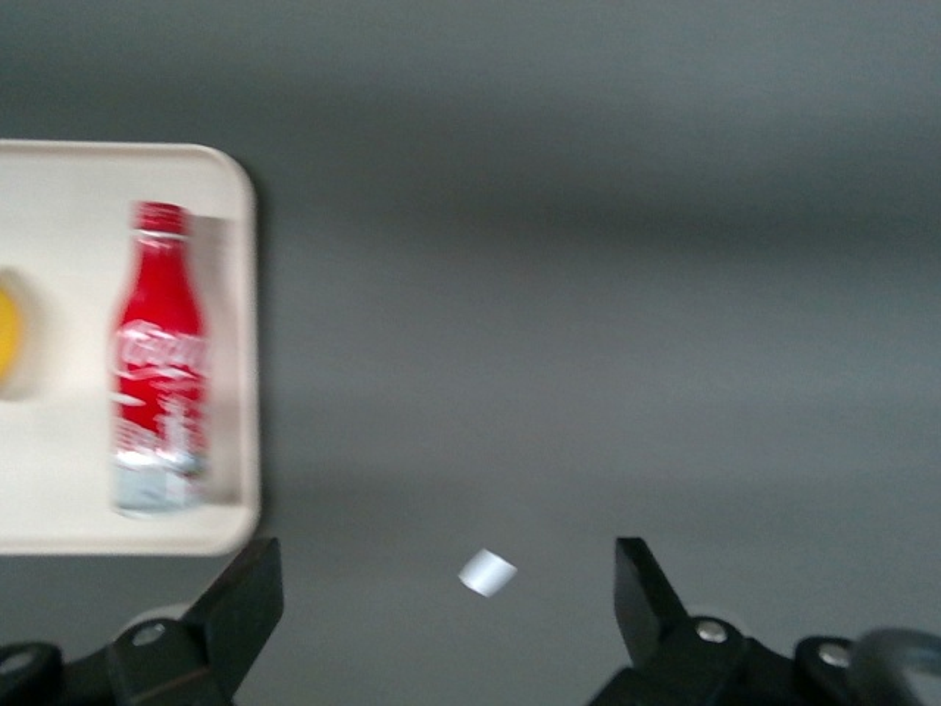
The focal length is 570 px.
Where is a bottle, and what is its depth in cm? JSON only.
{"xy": [158, 353], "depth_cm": 34.0}
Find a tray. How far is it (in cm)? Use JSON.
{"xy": [66, 191], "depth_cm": 36.6}
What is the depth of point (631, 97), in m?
0.381
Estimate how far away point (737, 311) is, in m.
0.393
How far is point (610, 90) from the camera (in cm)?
38.0
